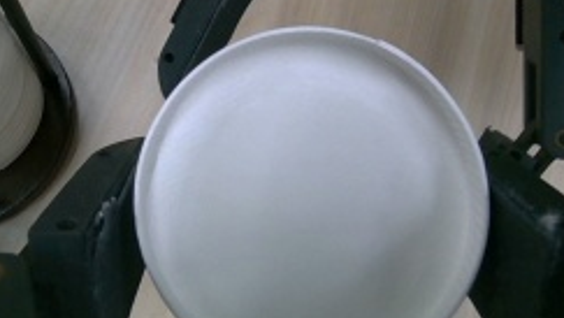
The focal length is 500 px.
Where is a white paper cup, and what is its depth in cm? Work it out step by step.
Pixel: (312, 193)
Endpoints: (135, 204), (486, 204)
Size in the image = 486 - 135 = 351 px
Physical size ≈ 5.8 cm
Depth = focal length * physical size / size in the image = 500 * 5.8 / 351 = 8.3 cm
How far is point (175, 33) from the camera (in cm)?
14.0
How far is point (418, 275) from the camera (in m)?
0.082
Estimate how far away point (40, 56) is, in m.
0.215
